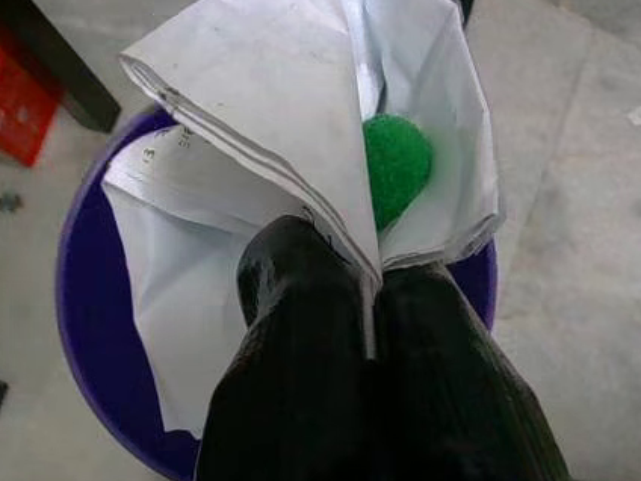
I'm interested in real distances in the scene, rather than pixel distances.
**Question:** What's the distance between pixel column 226, row 6 and pixel column 29, row 226? Tell me briefly.
**Answer:** About 69.7 cm, straight-line.

**Question:** Measure the straight-line distance from pixel column 554, row 123 to pixel column 100, row 120. Tell me briefly.
**Answer:** Best guess: 52.6 cm.

**Question:** Can you tell how far pixel column 29, row 226 is from the camera? Tell me briefly.
**Answer:** It's roughly 71.8 cm from the lens.

**Question:** Give me the range from the camera to pixel column 100, row 120. Tell me briefly.
**Answer:** 71.1 cm or so.

**Question:** Need to know the nearer one: pixel column 554, row 123 or pixel column 226, row 6. Tell me briefly.
**Answer:** Pixel column 226, row 6 is closer to the camera.

